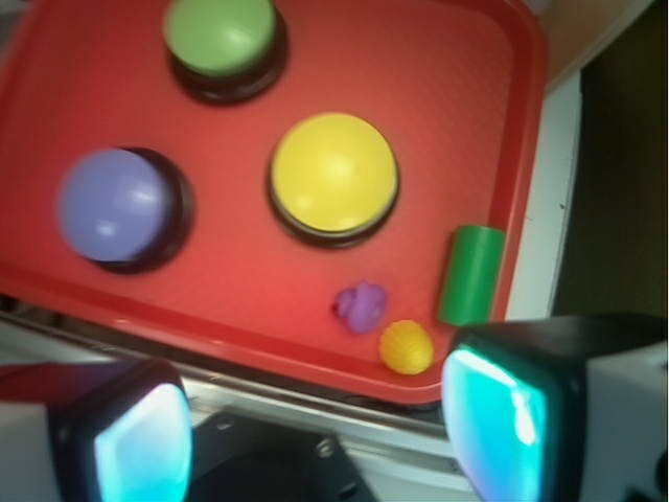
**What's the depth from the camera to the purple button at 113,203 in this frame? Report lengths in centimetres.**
20.1 centimetres

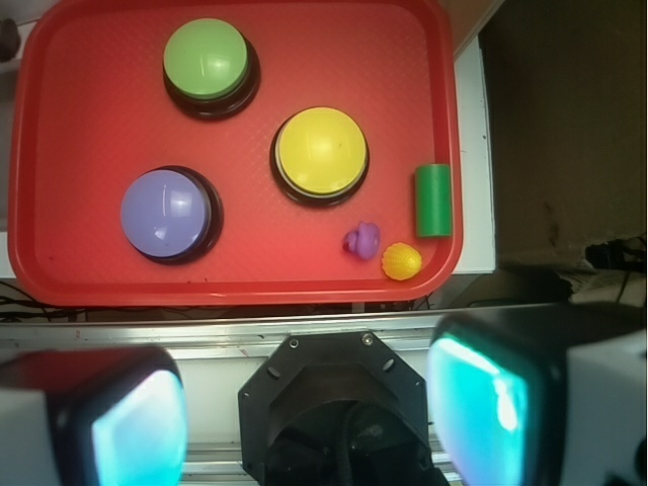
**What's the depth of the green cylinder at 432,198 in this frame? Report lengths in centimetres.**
28.1 centimetres

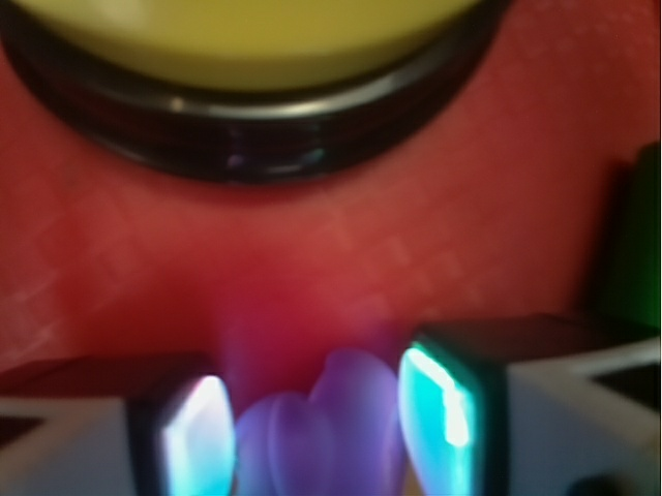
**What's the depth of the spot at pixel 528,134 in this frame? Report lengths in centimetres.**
7.6 centimetres

